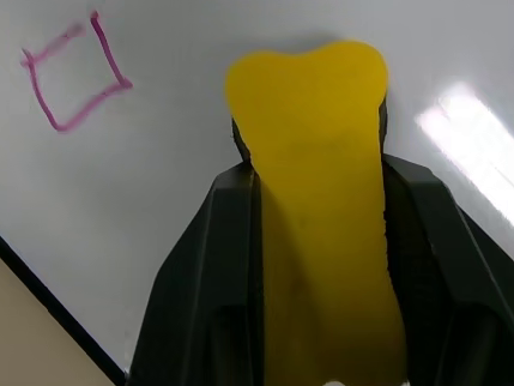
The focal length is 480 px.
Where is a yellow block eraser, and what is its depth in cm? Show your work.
Location: (316, 193)
Endpoints: (304, 53), (328, 381)
Size in the image = √((328 - 304)² + (381 - 53)²) = 329 px
Physical size ≈ 5.9 cm
Depth = focal length · physical size / size in the image = 480 · 5.9 / 329 = 8.6 cm
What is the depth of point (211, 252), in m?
0.068
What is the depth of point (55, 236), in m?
0.130
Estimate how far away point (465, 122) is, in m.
0.113
